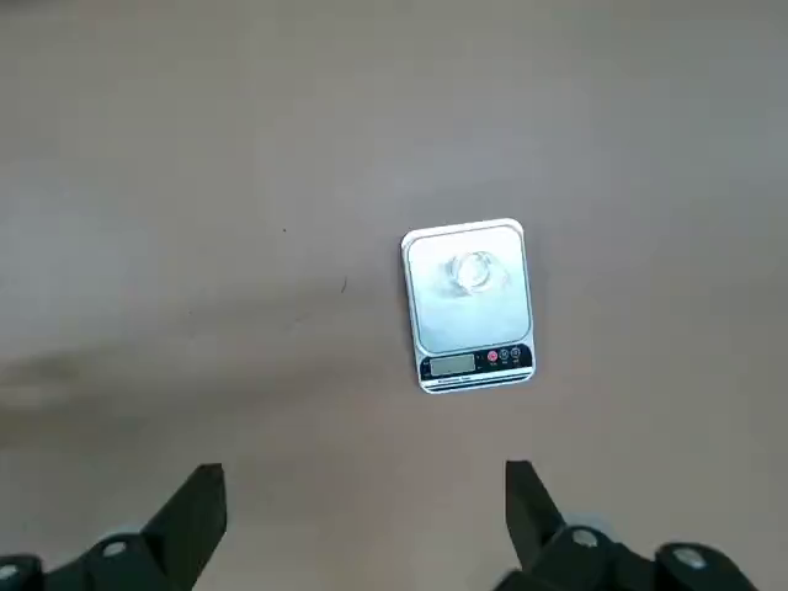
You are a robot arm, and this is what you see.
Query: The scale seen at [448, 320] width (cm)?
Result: 14.4 cm
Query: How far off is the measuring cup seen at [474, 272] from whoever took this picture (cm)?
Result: 56.0 cm
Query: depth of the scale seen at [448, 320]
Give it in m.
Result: 0.572 m
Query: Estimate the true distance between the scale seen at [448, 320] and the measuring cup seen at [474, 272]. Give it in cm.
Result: 6.5 cm
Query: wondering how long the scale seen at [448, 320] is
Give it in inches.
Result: 8.1 in
